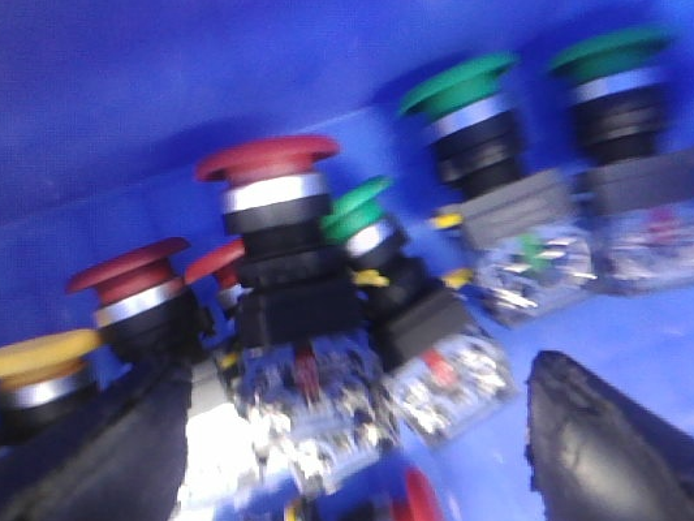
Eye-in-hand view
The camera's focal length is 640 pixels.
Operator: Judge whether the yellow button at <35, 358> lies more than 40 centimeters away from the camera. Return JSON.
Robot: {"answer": false}
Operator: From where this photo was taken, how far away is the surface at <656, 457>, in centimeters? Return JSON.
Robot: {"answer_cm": 7.5}
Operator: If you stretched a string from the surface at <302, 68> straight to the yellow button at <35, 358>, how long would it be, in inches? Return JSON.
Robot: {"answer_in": 4.1}
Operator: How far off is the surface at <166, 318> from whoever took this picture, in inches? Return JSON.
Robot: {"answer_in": 7.0}
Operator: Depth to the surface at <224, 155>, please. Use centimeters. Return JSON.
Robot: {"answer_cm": 15.2}
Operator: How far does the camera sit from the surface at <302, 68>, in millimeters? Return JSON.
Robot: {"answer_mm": 158}
